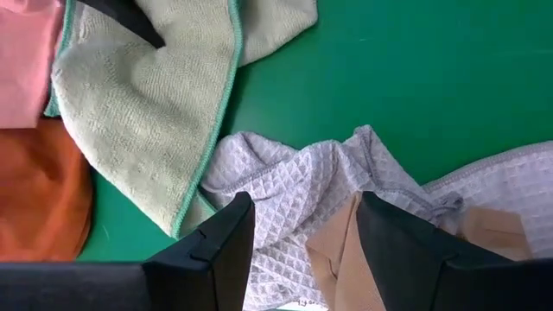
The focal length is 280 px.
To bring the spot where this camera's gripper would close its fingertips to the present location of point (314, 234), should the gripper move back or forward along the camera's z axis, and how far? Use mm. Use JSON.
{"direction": "forward", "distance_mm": 57}

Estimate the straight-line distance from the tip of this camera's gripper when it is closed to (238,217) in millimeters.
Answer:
36

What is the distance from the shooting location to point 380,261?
0.086 m

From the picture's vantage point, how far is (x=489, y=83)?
0.642 feet

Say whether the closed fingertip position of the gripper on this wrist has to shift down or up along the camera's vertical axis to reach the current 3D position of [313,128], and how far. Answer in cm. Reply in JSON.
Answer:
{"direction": "up", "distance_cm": 4.2}

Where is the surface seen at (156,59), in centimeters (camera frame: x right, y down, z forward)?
(-9.5, -7.8, 21.7)

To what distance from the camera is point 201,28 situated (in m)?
0.214

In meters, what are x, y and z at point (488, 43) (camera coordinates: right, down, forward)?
(0.150, -0.083, 0.198)

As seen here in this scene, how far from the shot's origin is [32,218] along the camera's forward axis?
0.711 feet

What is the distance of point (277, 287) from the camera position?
19.0cm

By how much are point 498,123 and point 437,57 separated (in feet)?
0.206

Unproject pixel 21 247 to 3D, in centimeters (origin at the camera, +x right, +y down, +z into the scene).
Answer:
(-19.7, 6.8, 21.2)

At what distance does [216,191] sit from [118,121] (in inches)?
3.49

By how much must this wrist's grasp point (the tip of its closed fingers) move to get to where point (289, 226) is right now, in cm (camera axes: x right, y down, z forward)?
(-0.3, 2.3, 6.6)

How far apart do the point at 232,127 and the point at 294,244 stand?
0.328 ft

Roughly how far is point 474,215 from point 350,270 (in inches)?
3.52

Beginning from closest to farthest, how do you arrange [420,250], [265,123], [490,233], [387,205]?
[420,250] → [387,205] → [490,233] → [265,123]

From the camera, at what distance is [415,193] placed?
18.1 cm

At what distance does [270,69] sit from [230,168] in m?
0.084

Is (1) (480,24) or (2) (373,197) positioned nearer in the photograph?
(2) (373,197)

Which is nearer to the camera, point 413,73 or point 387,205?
point 387,205

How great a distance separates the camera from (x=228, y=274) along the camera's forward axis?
0.070m

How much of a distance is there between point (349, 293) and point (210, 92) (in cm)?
16.4

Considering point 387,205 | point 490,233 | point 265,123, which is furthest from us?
point 265,123

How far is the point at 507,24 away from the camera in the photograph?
197 mm

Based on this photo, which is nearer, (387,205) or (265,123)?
(387,205)

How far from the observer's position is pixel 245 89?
0.221m
